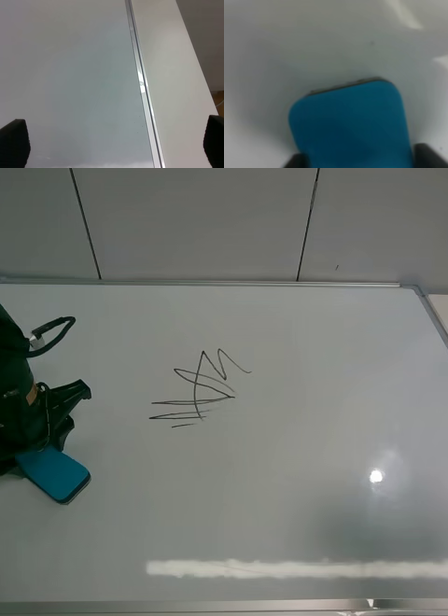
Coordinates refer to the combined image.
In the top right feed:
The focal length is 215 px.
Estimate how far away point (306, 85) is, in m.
0.12
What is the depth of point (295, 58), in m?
0.12
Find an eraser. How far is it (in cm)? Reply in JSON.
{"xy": [353, 134], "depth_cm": 10.2}
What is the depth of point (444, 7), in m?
0.11
